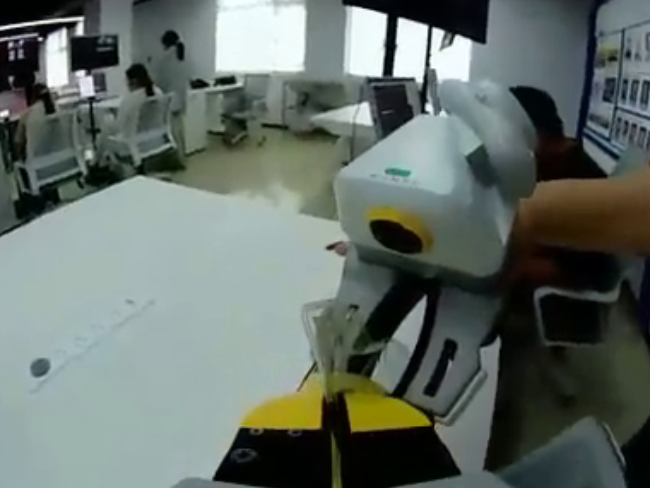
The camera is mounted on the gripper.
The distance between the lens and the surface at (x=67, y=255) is 27 in.
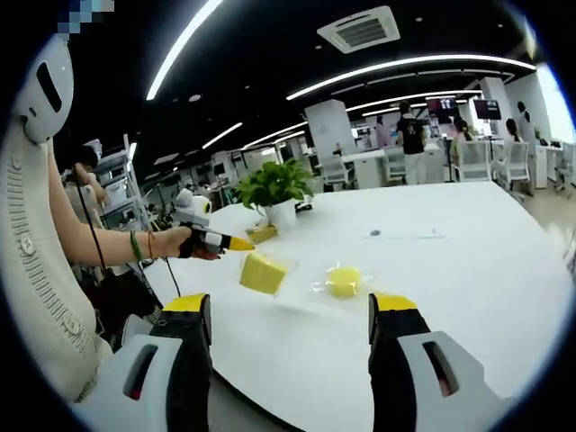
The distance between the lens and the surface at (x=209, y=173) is 222 in.
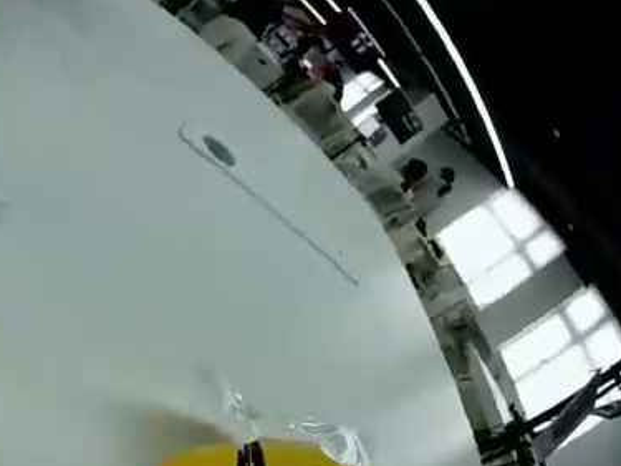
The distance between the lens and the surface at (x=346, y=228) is 25 in.
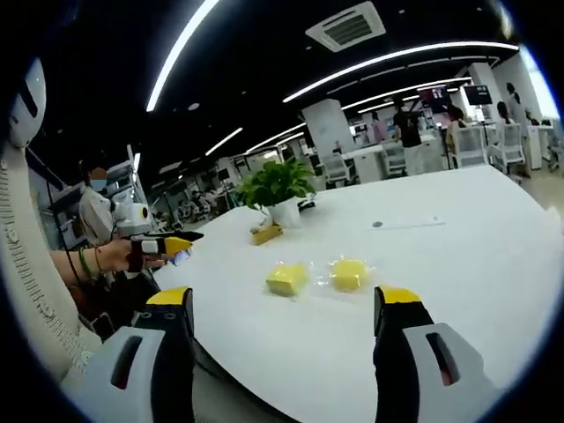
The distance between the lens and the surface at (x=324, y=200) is 44 in.
